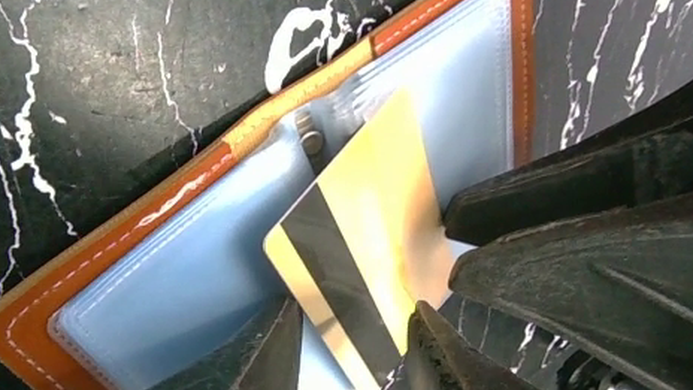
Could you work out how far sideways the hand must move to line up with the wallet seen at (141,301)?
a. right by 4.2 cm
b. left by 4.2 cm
b.
